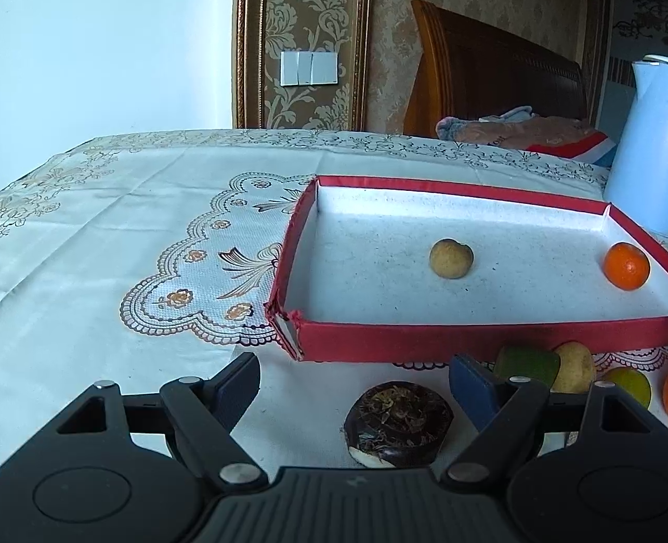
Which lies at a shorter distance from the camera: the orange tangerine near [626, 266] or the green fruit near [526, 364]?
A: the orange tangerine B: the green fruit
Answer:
B
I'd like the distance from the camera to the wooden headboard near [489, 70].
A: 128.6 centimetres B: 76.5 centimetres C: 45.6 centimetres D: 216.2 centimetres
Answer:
A
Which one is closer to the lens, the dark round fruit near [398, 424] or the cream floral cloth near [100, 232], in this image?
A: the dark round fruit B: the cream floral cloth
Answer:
A
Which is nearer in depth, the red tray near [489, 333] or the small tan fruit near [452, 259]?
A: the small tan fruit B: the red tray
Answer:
B
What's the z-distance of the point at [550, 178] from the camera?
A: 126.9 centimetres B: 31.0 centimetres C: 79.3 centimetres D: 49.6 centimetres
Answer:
D
